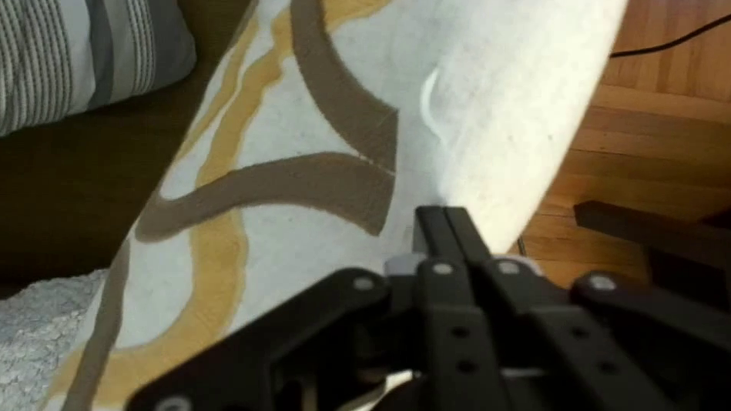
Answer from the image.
the spot at [533, 132] distance from viewpoint (metres)	0.18
the spot at [708, 121] z-depth (metres)	1.43
farther object (the spot at [462, 203] | the spot at [671, 232])	spot at [671, 232]
the spot at [268, 325] depth estimate (metres)	0.11
measured depth of the spot at [471, 329] (metres)	0.10
the spot at [708, 121] to the spot at [471, 329] straight line (metres)	1.58
the spot at [612, 406] distance from viewpoint (metres)	0.08
